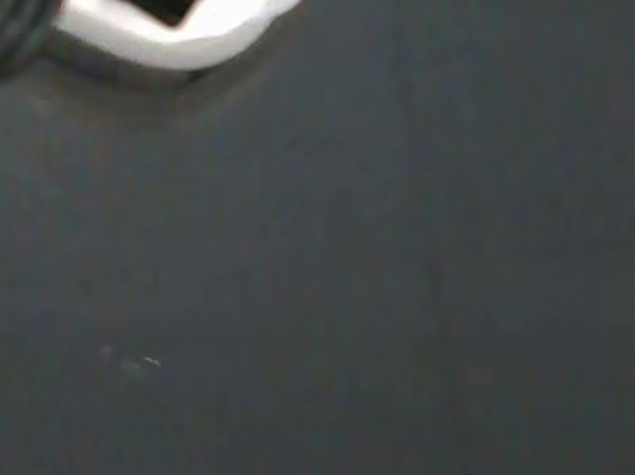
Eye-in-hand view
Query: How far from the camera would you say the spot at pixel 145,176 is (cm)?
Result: 43.3 cm or so.
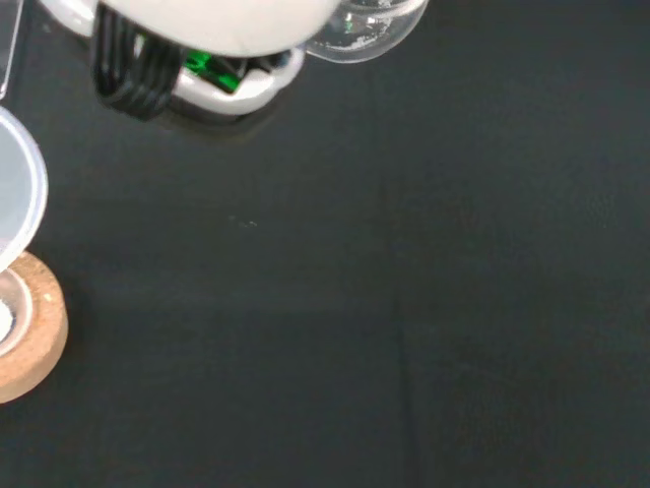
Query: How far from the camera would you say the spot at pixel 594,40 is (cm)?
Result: 58.9 cm or so.
